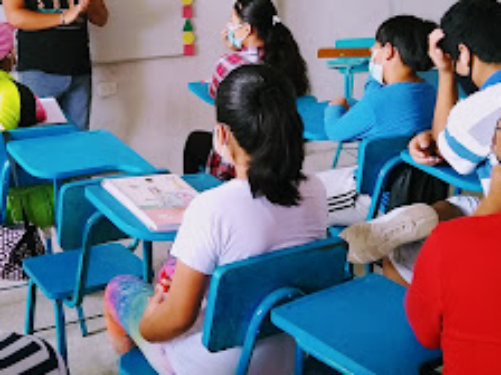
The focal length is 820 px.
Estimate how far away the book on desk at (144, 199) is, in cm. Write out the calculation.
Opposite edges: (107, 192), (197, 192)
Physical size ≈ 21.2 cm
Apparent size = 197 - 107 = 90 px
Depth = focal length × physical size / apparent size = 820 × 21.2 / 90 = 193.2 cm
